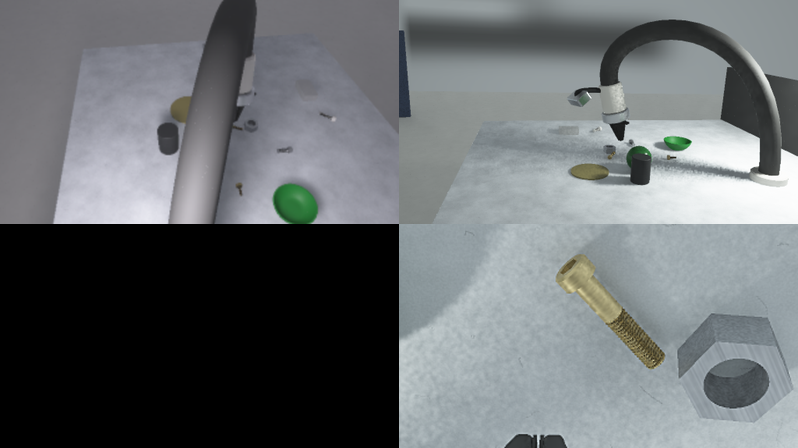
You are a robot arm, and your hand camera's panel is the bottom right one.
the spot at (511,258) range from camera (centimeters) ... 18.7
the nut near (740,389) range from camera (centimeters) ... 20.1
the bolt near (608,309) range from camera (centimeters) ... 18.4
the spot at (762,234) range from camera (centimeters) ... 17.7
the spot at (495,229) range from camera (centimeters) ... 18.2
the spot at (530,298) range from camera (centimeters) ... 19.5
